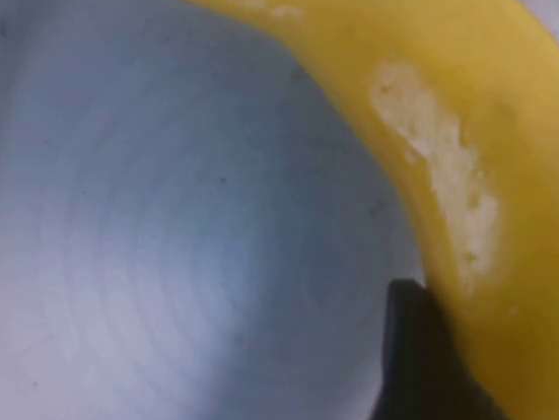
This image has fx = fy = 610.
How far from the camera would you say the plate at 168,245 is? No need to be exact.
13 centimeters.
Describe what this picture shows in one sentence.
A blurry close-up shows a curved, glossy yellow object that looks like a banana over a round grey-blue surface with faint concentric rings, with a dark gripper finger at the bottom edge.
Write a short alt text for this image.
Blurry close-up of a curved yellow object by a gripper
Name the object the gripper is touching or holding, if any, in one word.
Banana
